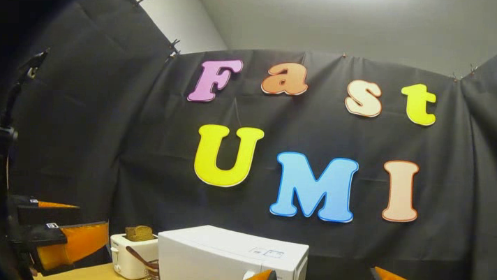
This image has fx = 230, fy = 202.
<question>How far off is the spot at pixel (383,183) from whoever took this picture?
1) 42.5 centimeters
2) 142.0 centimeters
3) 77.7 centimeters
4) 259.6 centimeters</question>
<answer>3</answer>
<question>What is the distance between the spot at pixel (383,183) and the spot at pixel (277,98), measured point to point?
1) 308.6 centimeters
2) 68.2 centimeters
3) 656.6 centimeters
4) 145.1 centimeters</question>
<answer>2</answer>
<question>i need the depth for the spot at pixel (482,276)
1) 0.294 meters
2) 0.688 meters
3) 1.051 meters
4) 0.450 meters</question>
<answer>1</answer>
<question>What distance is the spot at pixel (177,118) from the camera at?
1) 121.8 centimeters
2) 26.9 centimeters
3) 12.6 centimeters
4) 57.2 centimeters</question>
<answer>1</answer>
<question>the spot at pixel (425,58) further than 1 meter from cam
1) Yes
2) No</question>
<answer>1</answer>
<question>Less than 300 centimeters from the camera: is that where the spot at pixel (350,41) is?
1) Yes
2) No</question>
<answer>1</answer>
